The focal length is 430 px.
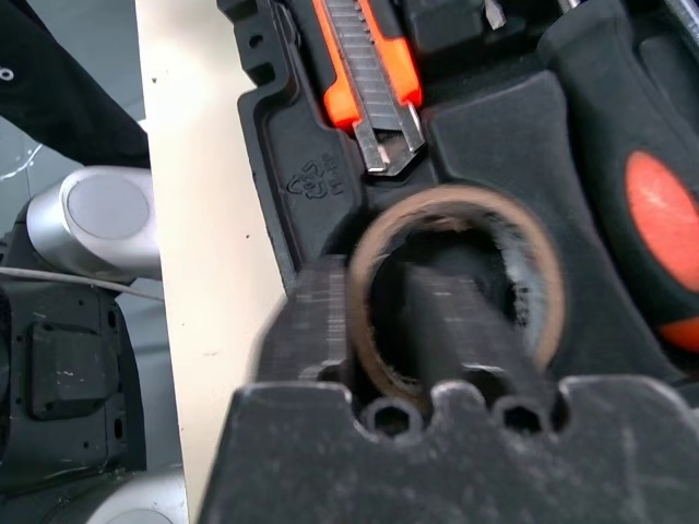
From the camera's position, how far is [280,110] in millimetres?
121

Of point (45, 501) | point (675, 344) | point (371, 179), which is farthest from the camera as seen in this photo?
point (45, 501)

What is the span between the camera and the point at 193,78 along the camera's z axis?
0.172 m

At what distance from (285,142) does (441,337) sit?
0.072m

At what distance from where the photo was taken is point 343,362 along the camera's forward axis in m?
0.065

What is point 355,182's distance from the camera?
0.110 m

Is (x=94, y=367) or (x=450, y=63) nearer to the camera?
(x=450, y=63)

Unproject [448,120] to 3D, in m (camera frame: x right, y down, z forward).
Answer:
(0.027, -0.037, 0.115)

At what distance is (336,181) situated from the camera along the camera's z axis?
0.366 ft

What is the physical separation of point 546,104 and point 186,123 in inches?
5.01

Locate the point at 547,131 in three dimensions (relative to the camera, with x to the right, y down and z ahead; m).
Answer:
(0.051, -0.032, 0.108)

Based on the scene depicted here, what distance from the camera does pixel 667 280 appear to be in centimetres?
9.2

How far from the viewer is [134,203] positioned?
35.7cm

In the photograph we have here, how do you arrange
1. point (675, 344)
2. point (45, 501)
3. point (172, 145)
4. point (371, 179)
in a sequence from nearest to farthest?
point (675, 344) < point (371, 179) < point (172, 145) < point (45, 501)

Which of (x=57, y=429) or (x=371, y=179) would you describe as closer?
(x=371, y=179)

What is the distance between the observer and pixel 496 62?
0.417 ft

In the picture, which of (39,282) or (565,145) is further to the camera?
(39,282)

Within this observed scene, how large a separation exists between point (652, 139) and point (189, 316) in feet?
0.456

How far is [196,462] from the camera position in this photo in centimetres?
12.9

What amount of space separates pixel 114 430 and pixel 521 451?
13.39 inches

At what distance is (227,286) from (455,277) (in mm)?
80

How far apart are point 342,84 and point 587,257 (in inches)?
3.04

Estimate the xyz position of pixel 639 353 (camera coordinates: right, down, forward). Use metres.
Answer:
(0.063, 0.020, 0.093)
